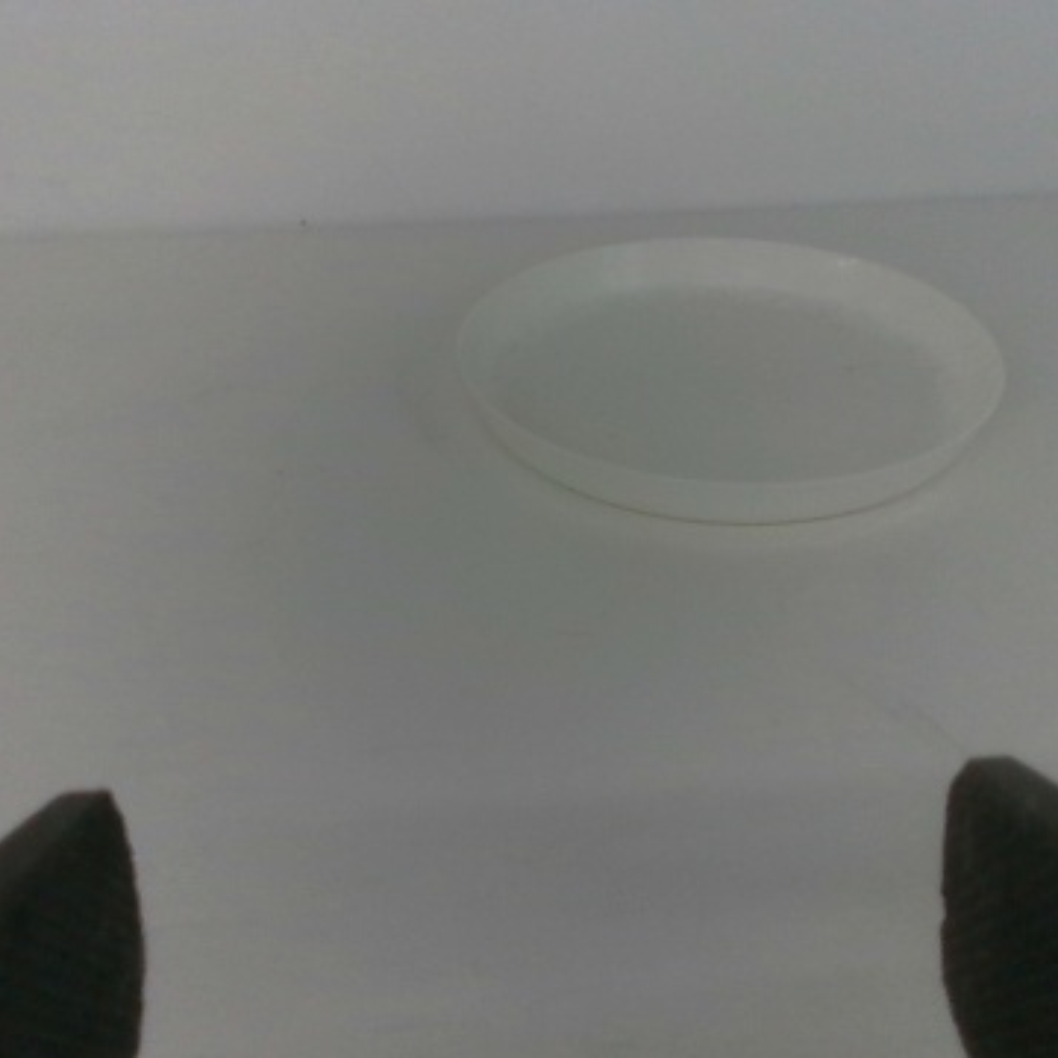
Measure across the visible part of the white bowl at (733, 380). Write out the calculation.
Physical size: about 18.3 cm
Opposite edges: (465, 380), (1003, 380)
Size in pixels = 1003 - 465 = 538 px
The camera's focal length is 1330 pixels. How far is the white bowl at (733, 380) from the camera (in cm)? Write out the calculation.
Distance = focal length * physical size / size in pixels = 1330 * 18.3 / 538 = 45.2 cm
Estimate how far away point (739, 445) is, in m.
0.440
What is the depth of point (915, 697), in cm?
33.9
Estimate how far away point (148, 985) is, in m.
0.271
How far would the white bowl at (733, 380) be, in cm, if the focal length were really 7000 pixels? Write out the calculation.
Distance = focal length * physical size / size in pixels = 7000 * 18.3 / 538 = 238.1 cm
